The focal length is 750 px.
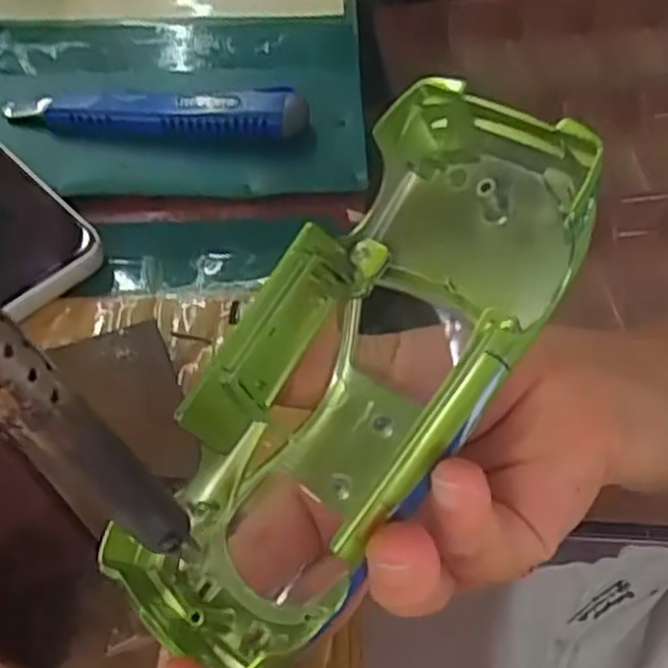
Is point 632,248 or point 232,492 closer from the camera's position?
point 232,492

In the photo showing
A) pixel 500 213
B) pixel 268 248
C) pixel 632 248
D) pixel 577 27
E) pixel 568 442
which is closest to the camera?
pixel 500 213

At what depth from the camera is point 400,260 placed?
7.14 inches

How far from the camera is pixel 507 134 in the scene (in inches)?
6.46

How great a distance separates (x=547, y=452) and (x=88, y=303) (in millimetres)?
188

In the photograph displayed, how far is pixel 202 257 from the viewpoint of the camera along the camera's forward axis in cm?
31.1

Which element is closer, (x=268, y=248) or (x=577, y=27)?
(x=268, y=248)

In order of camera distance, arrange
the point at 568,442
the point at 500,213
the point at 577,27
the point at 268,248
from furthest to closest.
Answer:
the point at 577,27, the point at 268,248, the point at 568,442, the point at 500,213

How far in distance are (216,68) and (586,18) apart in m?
0.606

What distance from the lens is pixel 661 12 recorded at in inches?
34.61

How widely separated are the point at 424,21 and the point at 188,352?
64.5 cm

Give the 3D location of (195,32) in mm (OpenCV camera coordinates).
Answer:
(-65, -138, 389)

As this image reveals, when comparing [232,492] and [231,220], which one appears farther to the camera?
[231,220]

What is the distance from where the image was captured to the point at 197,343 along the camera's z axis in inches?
11.29

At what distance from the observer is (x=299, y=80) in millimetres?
369

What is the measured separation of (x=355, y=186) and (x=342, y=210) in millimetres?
15

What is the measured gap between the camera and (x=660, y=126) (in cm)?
78.6

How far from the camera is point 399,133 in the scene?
17.6cm

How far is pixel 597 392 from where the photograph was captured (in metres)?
0.212

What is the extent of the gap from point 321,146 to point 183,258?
0.084 meters

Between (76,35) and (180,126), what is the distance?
0.082 m

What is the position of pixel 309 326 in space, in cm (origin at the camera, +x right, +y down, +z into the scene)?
(-0.6, -0.1, 18.1)

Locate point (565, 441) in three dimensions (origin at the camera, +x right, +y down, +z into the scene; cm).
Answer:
(6.0, 2.9, 19.1)
